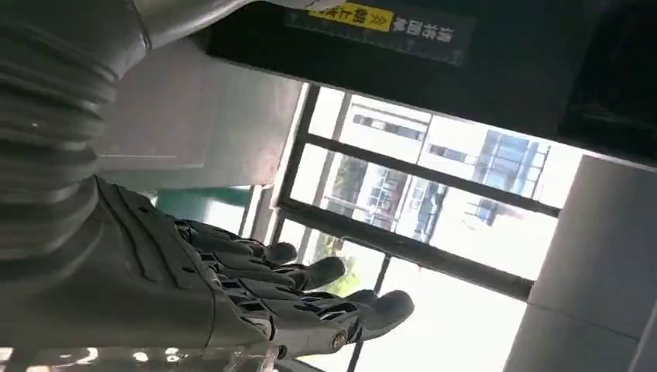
Input: Tell me if the spot at 122,140 is farther away than the spot at 225,105. True or false?
Output: false
Input: Report the depth value at the spot at 279,53. Tell me briefly.
Output: I'd estimate 37.7 centimeters.
Input: Is the spot at 378,229 or is the spot at 445,63 the farther one from the camera? Tell me briefly.
Output: The spot at 378,229 is further away.
Input: What is the distance between the camera and the spot at 592,128? Tell me briefly.
Output: Maybe 30.3 centimeters.
Input: Compute the depth of the spot at 593,338 in camera coordinates. Tell me briefly.
Output: Depth: 167.1 centimeters.
